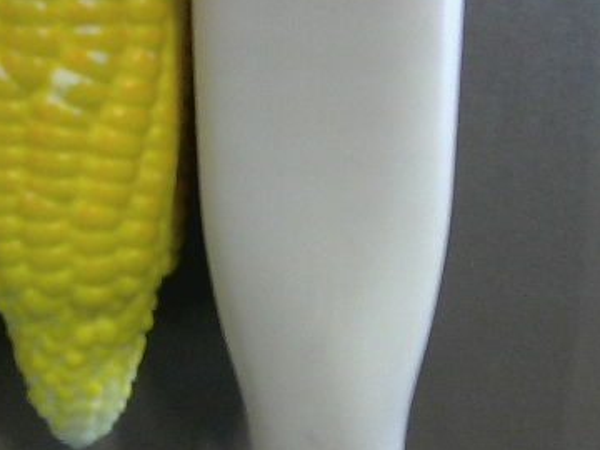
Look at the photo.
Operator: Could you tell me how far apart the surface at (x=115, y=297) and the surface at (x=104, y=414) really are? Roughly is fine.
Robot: 3 centimeters.
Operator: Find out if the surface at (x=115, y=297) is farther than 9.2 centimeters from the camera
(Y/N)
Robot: Y.
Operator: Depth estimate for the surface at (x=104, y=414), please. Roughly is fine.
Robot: 15 centimeters.
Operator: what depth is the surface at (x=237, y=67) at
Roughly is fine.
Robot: 12 centimeters.
